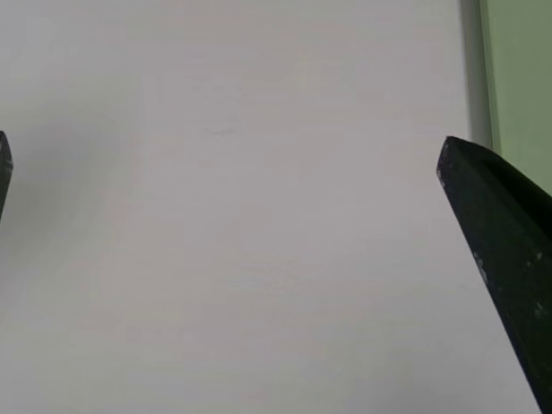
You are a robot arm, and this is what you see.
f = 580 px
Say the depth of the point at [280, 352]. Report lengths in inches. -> 11.8 inches
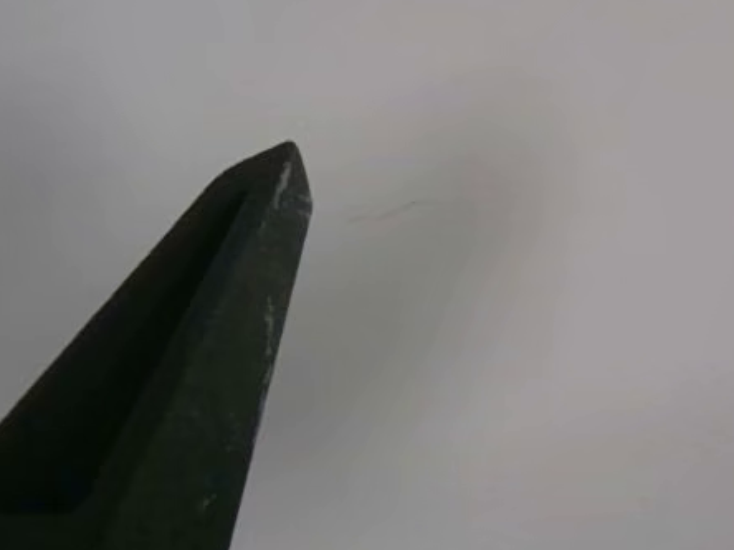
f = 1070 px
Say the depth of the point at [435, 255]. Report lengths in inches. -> 9.7 inches
